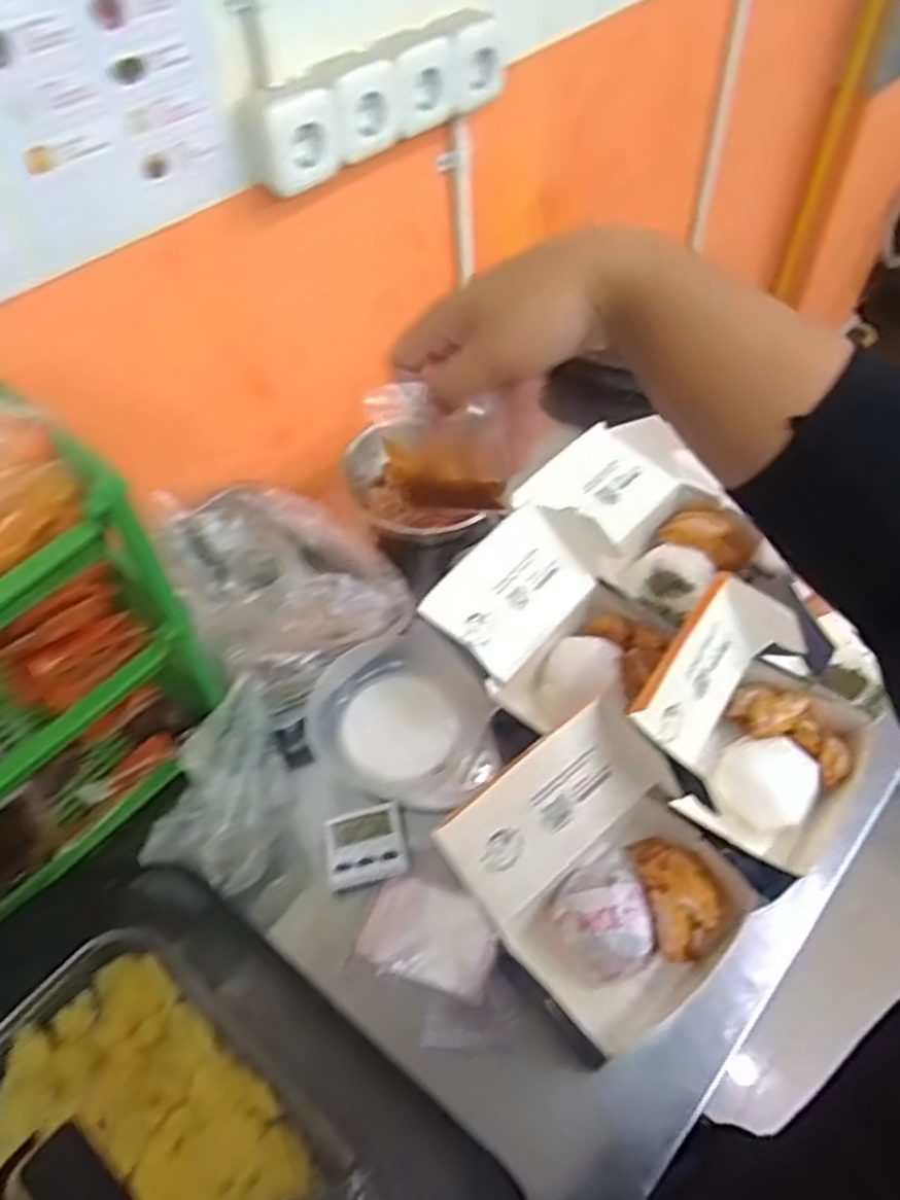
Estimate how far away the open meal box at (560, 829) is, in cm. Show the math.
Opposite edges: (503, 772), (695, 994)
Actual size ≈ 23.2 cm
Apparent size = √((695 - 503)² + (994 - 772)²) = 294 px
Focal length ≈ 800 px
Distance from the camera = focal length × actual size / apparent size = 800 × 23.2 / 294 = 63.1 cm
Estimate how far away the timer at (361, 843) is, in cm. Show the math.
Opposite edges: (326, 861), (406, 840)
Actual size ≈ 7.3 cm
Apparent size = √((406 - 326)² + (861 - 840)²) = 83 px
Distance from the camera = focal length × actual size / apparent size = 800 × 7.3 / 83 = 70.4 cm
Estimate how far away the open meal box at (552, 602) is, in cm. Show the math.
Opposite edges: (429, 592), (549, 726)
Actual size ≈ 17.5 cm
Apparent size = √((549 - 429)² + (726 - 592)²) = 180 px
Distance from the camera = focal length × actual size / apparent size = 800 × 17.5 / 180 = 77.8 cm
